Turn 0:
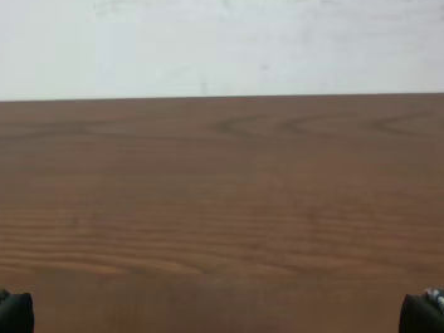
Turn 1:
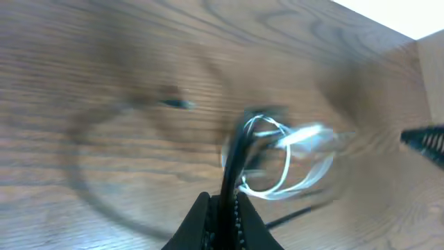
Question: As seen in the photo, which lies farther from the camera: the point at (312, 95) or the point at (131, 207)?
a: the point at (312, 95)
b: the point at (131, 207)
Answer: a

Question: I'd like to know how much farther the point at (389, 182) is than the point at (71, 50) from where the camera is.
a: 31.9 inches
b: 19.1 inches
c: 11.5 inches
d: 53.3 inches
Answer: c

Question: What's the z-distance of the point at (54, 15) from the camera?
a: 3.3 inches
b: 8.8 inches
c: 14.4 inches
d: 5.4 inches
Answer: b

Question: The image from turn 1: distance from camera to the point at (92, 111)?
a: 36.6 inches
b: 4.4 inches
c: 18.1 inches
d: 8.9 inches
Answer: d

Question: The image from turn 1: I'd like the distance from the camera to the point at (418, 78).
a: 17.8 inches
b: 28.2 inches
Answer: b

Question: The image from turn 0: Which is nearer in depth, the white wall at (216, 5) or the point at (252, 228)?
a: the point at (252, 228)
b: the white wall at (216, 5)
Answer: a

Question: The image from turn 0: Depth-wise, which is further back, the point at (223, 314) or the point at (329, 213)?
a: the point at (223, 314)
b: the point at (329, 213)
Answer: b

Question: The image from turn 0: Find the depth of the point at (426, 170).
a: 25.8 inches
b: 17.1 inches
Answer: b

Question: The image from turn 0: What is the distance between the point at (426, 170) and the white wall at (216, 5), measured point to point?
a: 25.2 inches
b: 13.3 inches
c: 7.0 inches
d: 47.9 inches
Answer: b

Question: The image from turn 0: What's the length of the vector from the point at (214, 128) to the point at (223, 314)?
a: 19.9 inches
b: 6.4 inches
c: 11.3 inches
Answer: c

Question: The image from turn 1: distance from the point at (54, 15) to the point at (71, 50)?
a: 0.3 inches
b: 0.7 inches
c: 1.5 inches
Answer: c

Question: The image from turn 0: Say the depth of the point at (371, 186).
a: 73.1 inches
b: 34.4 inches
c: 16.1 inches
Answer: c

